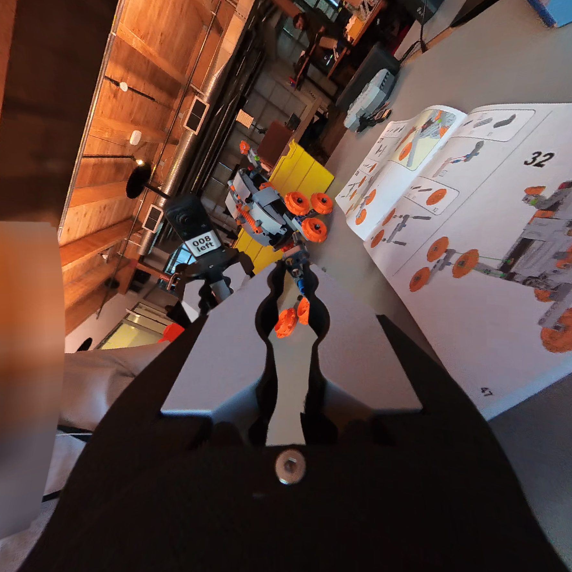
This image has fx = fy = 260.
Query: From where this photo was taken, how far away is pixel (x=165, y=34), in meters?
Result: 4.605 m
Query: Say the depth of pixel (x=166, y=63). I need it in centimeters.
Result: 438.9 cm
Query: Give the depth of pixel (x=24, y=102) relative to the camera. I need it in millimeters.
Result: 2419 mm
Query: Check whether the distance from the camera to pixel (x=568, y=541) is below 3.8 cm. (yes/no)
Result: no
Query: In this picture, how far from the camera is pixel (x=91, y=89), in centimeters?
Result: 222.3 cm
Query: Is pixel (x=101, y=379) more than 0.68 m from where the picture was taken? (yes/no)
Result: no
